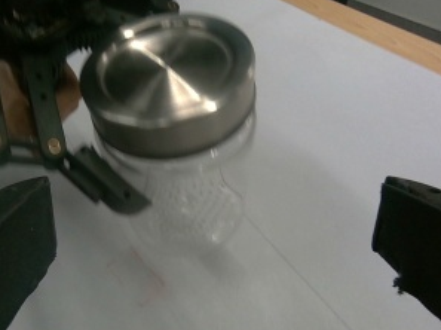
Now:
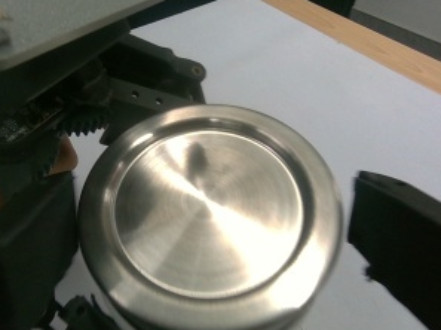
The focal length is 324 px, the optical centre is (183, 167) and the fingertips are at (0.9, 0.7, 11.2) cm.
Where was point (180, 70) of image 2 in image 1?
[157, 3]
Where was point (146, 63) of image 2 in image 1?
out of view
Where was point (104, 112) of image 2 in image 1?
[99, 31]
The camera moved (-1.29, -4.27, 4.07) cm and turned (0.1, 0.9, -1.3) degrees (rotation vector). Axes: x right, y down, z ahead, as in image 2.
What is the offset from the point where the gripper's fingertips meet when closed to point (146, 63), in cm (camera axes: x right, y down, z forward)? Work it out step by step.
Match in image 1: out of view, so can't triangulate
Depth by eye ~ 13.5 cm
Right of the camera = (x - centre x) * depth / focal length = (146 - 183) * 13.5 / 324 = -1.5 cm
Down from the camera = (y - centre y) * depth / focal length = (63 - 167) * 13.5 / 324 = -4.3 cm
Offset = (right, down, depth) - fingertips = (-1.5, -4.3, 13.5) - (0.9, 0.7, 11.2) = (-2.4, -5.0, 2.3) cm
Is that point where the fingertips would close? no
